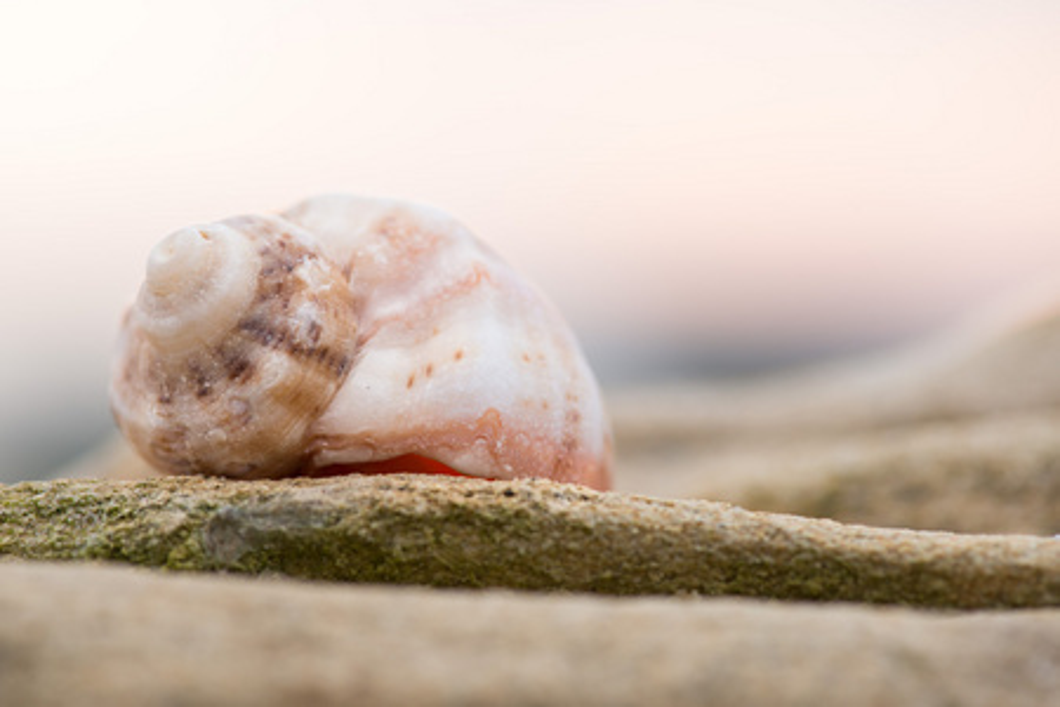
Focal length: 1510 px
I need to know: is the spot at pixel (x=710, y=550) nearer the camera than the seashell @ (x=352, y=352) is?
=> Yes
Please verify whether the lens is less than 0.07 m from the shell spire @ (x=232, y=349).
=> No
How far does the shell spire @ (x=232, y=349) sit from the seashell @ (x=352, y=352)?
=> 1.1 cm
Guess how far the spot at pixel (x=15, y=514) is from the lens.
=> 12.2 cm
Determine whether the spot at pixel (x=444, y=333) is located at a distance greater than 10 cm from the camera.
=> Yes
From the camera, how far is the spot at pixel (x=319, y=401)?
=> 13.4 cm
